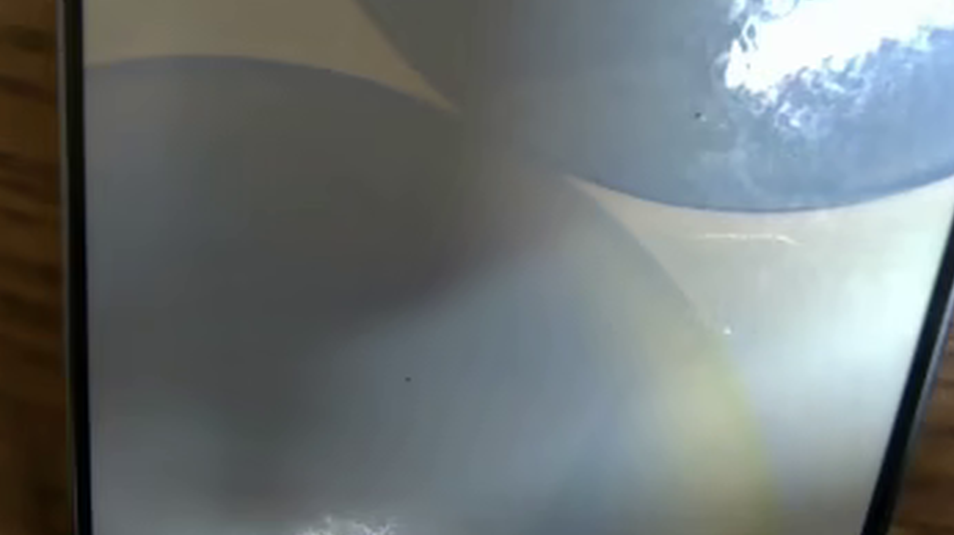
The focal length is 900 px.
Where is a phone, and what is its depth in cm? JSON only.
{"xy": [536, 144], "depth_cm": 7.3}
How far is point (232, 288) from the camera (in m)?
0.08
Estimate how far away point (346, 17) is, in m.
0.07
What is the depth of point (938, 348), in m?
0.08
